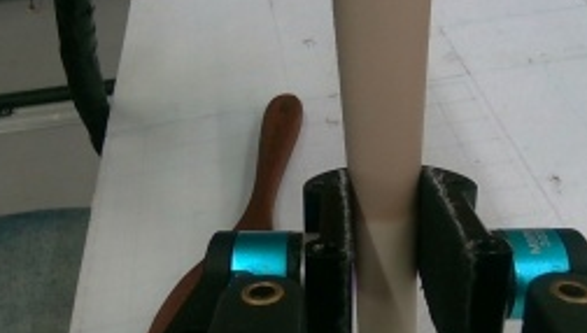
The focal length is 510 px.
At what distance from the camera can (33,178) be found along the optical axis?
130.4 centimetres

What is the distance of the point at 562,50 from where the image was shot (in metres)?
0.355

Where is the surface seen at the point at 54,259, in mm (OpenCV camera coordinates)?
(-161, 64, 354)

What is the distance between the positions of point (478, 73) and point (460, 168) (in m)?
0.096

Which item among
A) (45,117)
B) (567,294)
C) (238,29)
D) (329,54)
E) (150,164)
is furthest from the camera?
(45,117)

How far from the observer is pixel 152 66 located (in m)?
0.394

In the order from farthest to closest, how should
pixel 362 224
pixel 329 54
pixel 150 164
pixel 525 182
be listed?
pixel 329 54 > pixel 150 164 > pixel 525 182 > pixel 362 224

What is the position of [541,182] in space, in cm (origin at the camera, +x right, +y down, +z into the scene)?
(13.8, 0.9, 27.1)

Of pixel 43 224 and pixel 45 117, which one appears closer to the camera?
pixel 43 224

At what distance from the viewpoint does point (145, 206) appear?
0.293 m

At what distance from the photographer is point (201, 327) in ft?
0.230

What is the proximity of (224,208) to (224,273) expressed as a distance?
209 mm

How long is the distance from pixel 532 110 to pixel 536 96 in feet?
0.048

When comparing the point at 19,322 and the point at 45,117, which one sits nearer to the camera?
the point at 19,322

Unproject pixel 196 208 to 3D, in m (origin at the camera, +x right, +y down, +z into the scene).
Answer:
(-0.053, 0.024, 0.287)

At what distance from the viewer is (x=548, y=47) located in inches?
14.09

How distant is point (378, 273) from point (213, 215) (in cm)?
19.5

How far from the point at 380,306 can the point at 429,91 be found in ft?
0.858

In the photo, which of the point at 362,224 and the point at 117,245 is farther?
the point at 117,245

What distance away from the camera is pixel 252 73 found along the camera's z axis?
0.373 m

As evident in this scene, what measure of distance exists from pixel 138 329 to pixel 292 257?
18.6 centimetres

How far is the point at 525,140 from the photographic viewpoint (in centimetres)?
29.4

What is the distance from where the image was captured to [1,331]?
0.330 m
